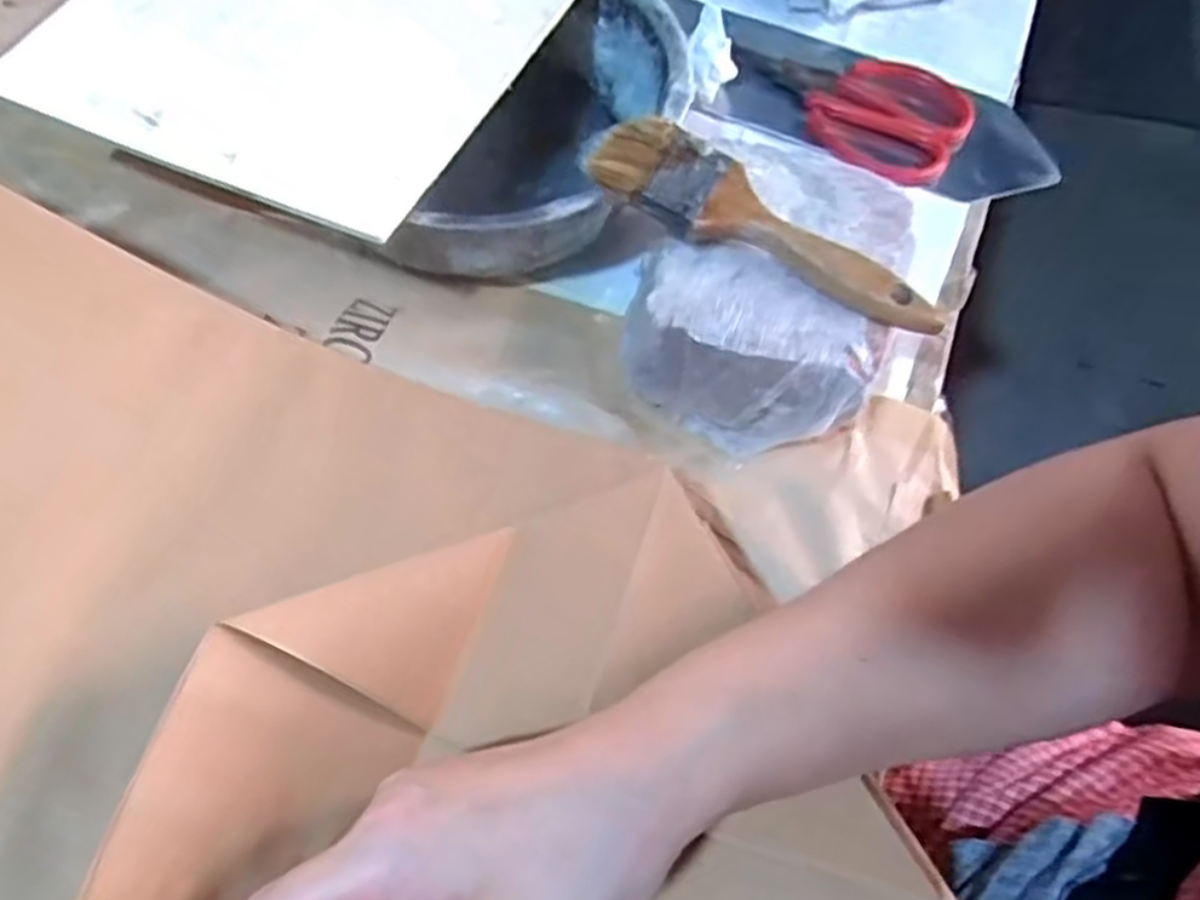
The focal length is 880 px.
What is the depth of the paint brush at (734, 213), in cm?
41.2
